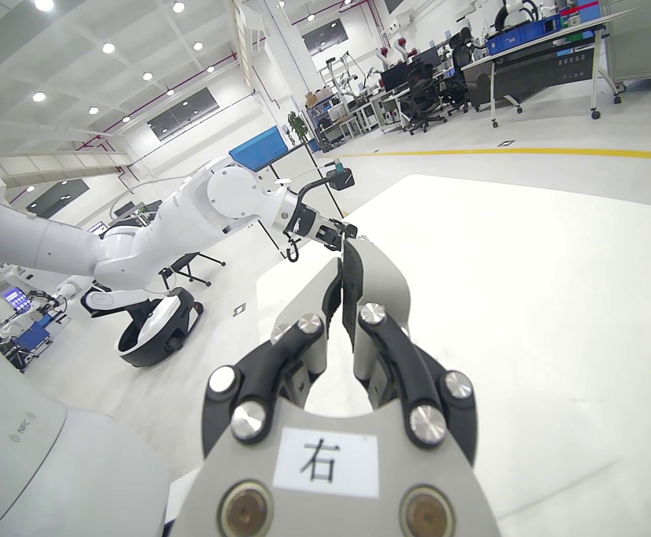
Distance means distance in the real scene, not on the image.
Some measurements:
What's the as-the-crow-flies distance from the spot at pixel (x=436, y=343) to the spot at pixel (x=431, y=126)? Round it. 4.7 m
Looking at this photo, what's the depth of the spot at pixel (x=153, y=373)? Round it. 2.1 m
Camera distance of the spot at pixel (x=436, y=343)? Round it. 0.3 m
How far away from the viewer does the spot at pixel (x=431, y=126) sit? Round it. 4.1 m
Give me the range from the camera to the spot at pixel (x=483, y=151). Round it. 2.3 m
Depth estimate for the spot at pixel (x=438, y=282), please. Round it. 0.4 m
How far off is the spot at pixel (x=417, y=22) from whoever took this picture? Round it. 4.6 m
